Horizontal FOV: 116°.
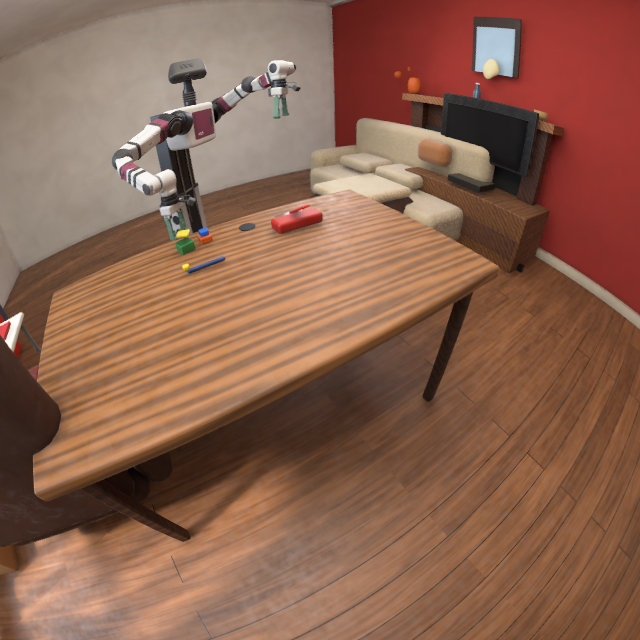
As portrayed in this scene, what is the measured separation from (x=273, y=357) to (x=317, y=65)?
4.857 m

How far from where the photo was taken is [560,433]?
1262mm

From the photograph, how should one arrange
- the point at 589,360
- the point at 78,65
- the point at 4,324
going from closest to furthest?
1. the point at 4,324
2. the point at 589,360
3. the point at 78,65

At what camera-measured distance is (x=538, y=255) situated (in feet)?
8.378

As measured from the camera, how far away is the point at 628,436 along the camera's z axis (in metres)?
1.138

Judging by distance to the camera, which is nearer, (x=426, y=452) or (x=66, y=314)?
(x=66, y=314)

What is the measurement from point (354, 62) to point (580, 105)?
10.208 ft

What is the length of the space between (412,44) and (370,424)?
3933 millimetres

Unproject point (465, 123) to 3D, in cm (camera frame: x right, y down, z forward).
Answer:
(132.7, -179.2, 227.8)

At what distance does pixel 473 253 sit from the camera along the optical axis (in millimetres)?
1038

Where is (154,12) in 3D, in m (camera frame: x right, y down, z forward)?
(-1.980, -3.678, 2.093)

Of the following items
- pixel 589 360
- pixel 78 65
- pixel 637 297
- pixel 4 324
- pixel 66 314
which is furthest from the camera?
pixel 78 65

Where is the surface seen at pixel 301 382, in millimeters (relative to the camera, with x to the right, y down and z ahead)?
(-41, 137, 684)

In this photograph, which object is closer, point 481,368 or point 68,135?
point 481,368

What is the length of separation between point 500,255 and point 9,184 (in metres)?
5.484

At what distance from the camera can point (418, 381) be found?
5.260 ft

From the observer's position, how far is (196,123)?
1.175 metres

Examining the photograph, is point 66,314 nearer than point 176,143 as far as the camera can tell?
Yes

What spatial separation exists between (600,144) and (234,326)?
3.011 m

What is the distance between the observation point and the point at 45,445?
49.7 cm

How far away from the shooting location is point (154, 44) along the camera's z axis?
2390mm

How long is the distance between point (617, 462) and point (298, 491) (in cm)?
172.9

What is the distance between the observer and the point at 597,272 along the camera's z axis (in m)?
2.068
